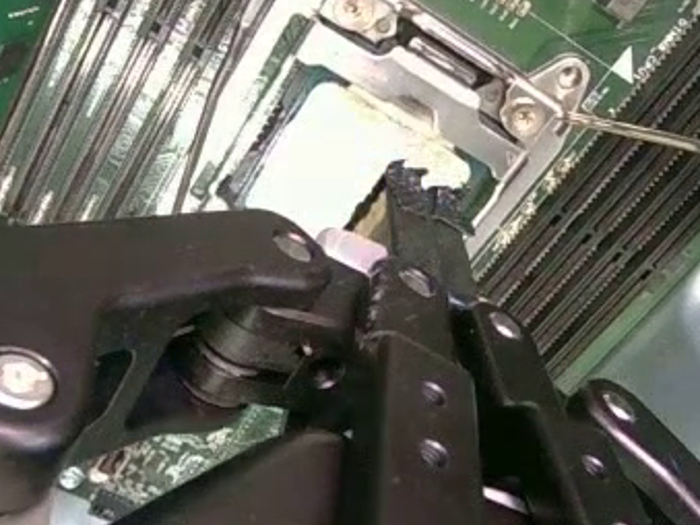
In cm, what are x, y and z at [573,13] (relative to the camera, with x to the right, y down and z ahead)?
(4.9, -5.5, 18.1)

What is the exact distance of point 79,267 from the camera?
8.6cm

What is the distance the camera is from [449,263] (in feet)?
0.474

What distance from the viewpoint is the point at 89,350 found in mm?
77

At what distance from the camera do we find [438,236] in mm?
151

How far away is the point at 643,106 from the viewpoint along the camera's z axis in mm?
191

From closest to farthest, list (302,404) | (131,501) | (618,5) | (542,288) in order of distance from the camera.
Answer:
(302,404) < (618,5) < (542,288) < (131,501)

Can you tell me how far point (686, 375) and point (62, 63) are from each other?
0.167 metres

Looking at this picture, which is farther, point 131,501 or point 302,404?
point 131,501

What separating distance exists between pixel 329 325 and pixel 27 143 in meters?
0.114

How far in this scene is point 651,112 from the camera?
192 mm

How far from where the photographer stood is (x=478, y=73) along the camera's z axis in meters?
0.186

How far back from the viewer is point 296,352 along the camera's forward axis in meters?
0.113

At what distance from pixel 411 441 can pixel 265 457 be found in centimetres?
1.5

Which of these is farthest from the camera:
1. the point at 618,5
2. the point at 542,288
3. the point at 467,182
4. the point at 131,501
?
the point at 131,501

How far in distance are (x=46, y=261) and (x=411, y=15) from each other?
0.379ft

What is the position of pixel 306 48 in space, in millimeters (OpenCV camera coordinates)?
(-9, -46, 179)

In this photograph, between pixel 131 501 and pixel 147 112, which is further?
pixel 131 501

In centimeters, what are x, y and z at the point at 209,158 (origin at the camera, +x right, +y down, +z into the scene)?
(-3.3, -2.5, 19.5)

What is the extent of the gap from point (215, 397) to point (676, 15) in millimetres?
137

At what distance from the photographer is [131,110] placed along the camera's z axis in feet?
0.623

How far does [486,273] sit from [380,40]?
0.225 feet

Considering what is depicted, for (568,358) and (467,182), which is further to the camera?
(568,358)
